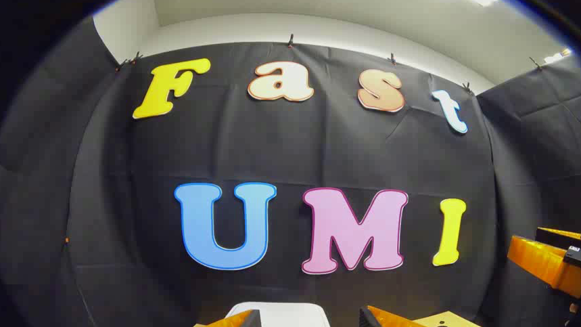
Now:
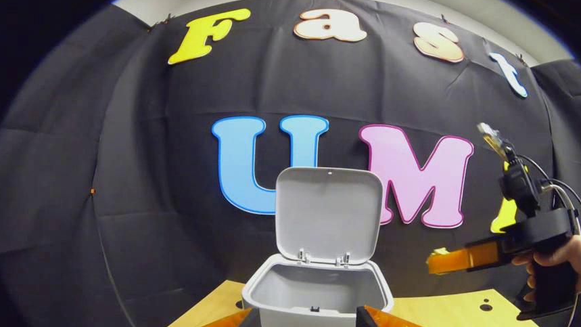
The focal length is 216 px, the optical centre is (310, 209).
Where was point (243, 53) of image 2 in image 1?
[202, 113]
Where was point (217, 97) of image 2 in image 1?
[178, 160]
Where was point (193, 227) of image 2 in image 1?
[162, 279]
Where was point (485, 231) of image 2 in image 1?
[427, 266]
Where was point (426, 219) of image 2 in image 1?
[368, 264]
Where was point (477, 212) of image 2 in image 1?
[417, 251]
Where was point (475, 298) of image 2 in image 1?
[430, 321]
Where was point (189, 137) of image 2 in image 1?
[154, 197]
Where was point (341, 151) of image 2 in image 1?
[288, 213]
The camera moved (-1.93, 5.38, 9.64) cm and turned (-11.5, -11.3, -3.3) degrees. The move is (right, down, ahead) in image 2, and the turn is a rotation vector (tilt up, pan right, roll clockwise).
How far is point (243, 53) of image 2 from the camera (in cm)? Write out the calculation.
In image 1: (202, 113)
Lens distortion: too large to triangulate
Depth ≈ 48.0 cm
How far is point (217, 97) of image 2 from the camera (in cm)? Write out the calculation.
In image 1: (178, 160)
Lens distortion: too large to triangulate
Depth ≈ 51.8 cm
